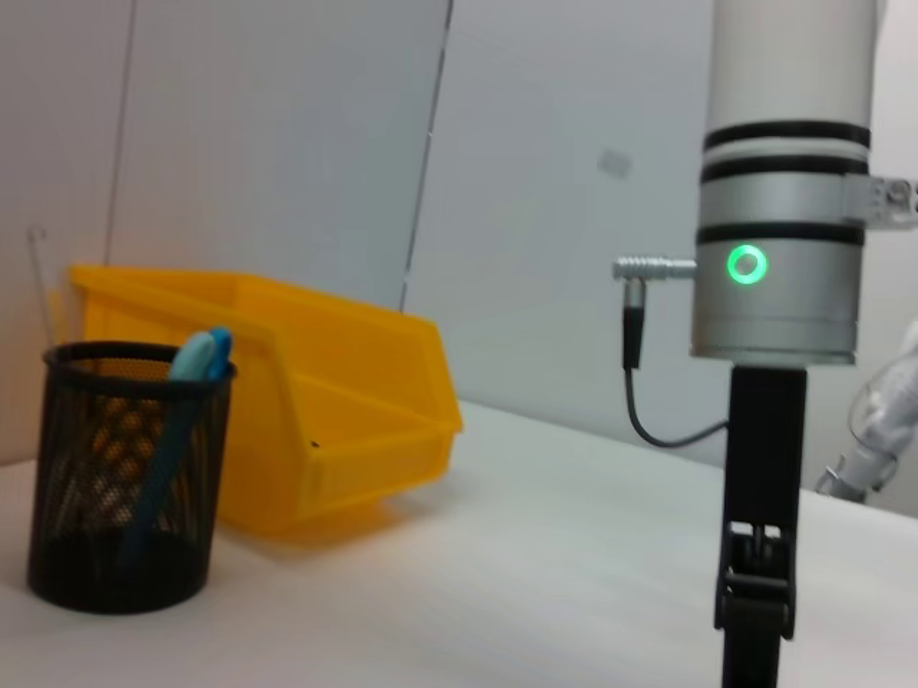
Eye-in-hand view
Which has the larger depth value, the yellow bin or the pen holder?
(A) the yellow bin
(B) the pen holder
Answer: A
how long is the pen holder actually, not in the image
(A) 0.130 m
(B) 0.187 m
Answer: A
